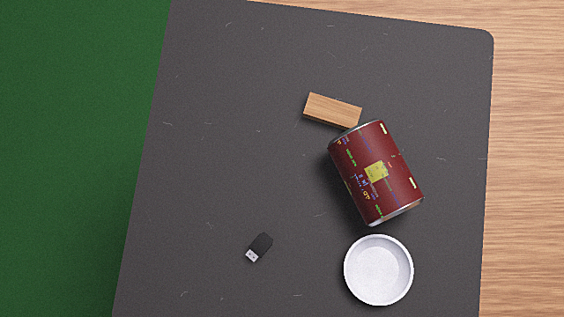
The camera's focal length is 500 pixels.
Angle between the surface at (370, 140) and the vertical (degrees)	83
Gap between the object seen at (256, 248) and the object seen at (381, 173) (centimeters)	10.8
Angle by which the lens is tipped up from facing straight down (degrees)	11
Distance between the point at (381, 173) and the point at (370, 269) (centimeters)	12.7
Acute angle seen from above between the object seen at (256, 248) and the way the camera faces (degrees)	40
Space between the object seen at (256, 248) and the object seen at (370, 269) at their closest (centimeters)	8.8
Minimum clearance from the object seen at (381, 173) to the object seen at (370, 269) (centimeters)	1.1
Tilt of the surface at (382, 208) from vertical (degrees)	60
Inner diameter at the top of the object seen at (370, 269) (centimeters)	7.6
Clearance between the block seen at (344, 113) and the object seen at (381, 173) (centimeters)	0.4
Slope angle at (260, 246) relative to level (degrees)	0
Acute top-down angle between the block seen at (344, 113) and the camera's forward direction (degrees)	72
